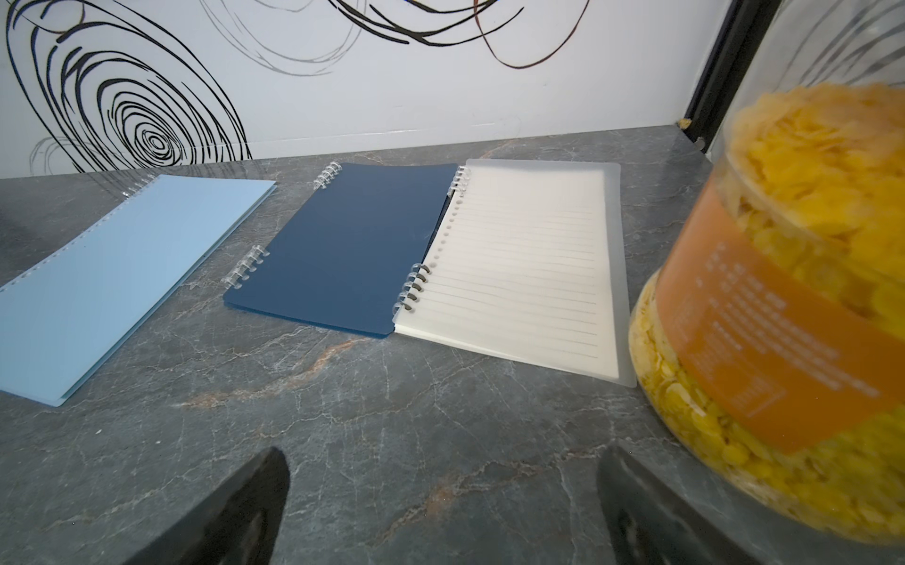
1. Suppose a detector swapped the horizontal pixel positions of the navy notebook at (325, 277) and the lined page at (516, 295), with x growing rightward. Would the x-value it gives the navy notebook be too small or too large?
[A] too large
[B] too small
[A]
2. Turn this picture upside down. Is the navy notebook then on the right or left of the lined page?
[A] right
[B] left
[A]
